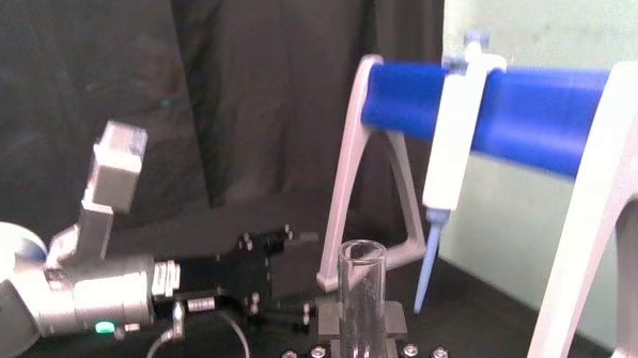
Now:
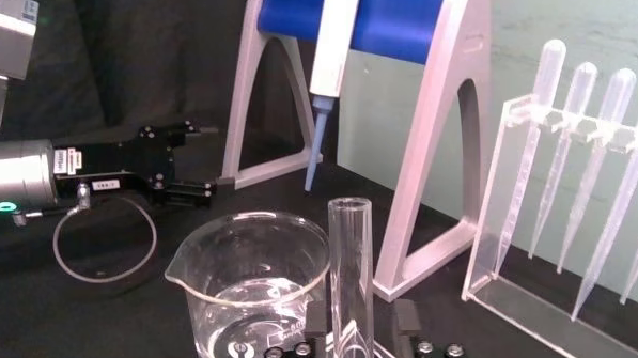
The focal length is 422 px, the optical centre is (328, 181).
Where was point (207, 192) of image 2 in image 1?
[306, 318]
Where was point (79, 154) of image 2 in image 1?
[178, 270]
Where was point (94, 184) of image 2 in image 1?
[190, 303]
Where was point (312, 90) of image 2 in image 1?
[425, 200]
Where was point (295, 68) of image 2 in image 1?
[398, 154]
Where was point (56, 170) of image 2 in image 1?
[154, 289]
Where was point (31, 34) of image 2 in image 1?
[137, 170]
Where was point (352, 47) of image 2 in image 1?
[473, 148]
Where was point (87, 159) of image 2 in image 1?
[184, 276]
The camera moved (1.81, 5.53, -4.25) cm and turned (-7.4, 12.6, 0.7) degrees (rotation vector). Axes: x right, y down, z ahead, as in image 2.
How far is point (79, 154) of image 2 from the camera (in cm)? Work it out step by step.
Same point in image 1: (178, 270)
Lens distortion: small
Without the rotation = (178, 270) rotated by (7.4, -12.6, -0.7) degrees = (68, 223)
Disparity in y = 223 - 154 = 69 px
Pixels from centre = 223 - 181 = 42 px
Depth = (focal length × move down - pixels from centre × move ahead) / disparity = (422 × 5.53 - 42 × (-4.25)) / 69 = (2333.66 - (-178.5)) / 69 = 2512.16 / 69 = 36.4 cm
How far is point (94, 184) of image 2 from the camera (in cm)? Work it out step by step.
Same point in image 1: (190, 303)
Lens distortion: small
Without the rotation = (190, 303) rotated by (7.4, -12.6, -0.7) degrees = (85, 257)
Disparity in y = 257 - 184 = 73 px
Pixels from centre = 257 - 181 = 76 px
Depth = (focal length × move down - pixels from centre × move ahead) / disparity = (422 × 5.53 - 76 × (-4.25)) / 73 = (2333.66 - (-323)) / 73 = 2656.66 / 73 = 36.4 cm
